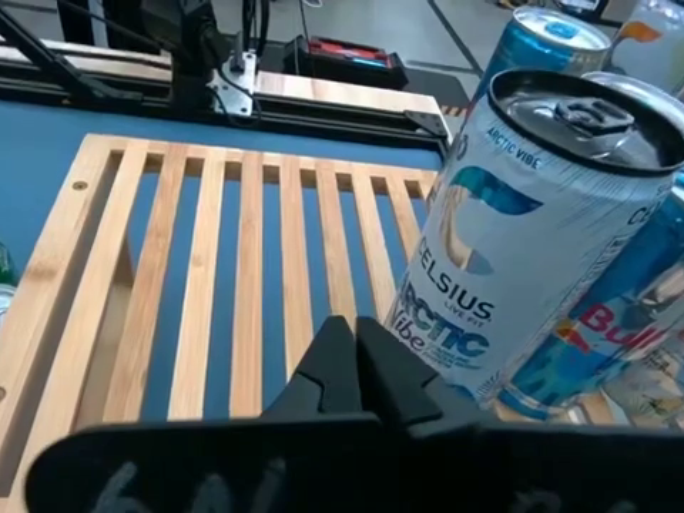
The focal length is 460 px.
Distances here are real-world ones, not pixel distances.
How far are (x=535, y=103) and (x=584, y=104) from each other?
0.01m

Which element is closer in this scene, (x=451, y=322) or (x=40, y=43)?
(x=451, y=322)

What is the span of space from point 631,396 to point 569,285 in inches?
6.11

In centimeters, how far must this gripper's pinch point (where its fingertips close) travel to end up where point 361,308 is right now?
17.4

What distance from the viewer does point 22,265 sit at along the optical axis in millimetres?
405

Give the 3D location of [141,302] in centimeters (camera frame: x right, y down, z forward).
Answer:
(-10.5, 2.4, 23.3)

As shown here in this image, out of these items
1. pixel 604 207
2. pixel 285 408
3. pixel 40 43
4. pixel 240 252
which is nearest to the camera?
pixel 285 408

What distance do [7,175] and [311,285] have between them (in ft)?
1.34

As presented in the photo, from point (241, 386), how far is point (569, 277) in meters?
0.15

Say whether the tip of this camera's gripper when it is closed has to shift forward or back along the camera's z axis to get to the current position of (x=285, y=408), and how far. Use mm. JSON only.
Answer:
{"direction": "back", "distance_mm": 47}

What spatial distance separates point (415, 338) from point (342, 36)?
316.1 centimetres

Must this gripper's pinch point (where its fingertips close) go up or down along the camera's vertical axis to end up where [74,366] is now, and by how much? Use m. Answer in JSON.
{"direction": "down", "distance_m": 0.032}

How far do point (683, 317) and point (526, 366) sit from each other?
0.07 m

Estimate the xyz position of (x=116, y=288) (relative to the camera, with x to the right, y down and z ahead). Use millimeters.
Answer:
(-136, 19, 267)

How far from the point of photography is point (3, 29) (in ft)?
1.69

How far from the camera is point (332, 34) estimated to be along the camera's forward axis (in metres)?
2.96

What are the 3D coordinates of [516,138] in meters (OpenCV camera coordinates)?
(0.044, -0.030, 0.118)

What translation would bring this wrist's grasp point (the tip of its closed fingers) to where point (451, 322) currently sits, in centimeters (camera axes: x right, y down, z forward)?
(3.3, 0.4, 4.8)

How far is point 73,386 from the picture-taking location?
197 millimetres

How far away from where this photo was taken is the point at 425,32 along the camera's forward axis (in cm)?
332.9

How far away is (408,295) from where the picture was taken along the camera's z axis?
0.17 metres

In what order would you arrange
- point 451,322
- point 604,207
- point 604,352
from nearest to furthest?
1. point 604,207
2. point 451,322
3. point 604,352

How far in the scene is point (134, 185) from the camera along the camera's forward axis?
0.945 feet

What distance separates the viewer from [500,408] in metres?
0.24

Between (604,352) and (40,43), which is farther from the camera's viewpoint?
(40,43)

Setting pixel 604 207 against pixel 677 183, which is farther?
pixel 677 183

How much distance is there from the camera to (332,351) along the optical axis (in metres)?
0.08
